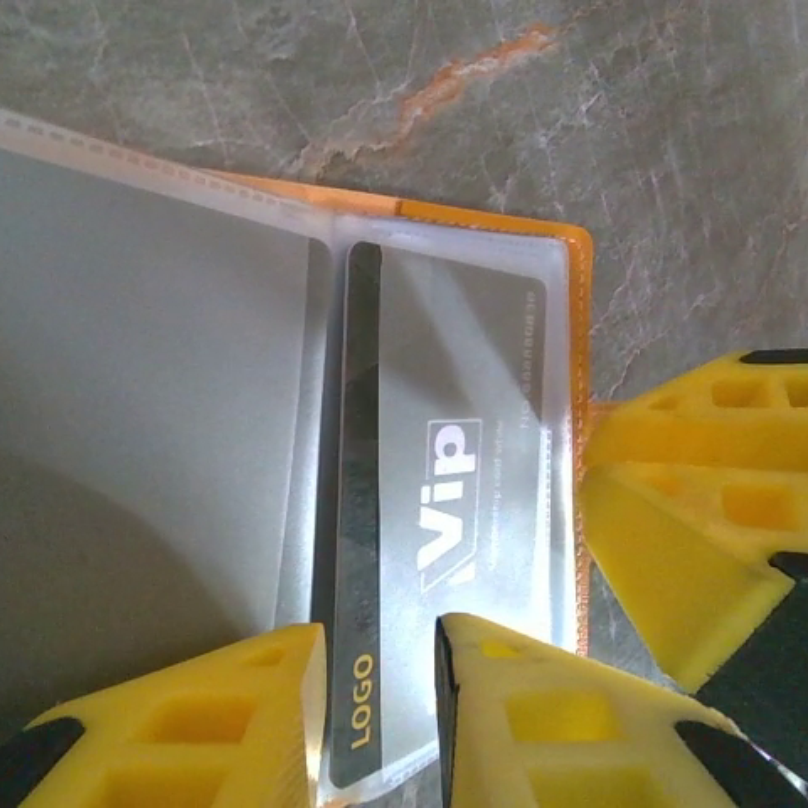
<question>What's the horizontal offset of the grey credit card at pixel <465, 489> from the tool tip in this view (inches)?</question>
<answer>0.6 inches to the right</answer>
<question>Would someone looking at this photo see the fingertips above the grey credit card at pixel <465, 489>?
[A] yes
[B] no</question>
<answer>B</answer>
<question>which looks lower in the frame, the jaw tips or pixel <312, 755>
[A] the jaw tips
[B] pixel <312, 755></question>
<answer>B</answer>
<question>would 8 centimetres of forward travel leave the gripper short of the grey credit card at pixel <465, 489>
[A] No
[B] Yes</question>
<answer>A</answer>
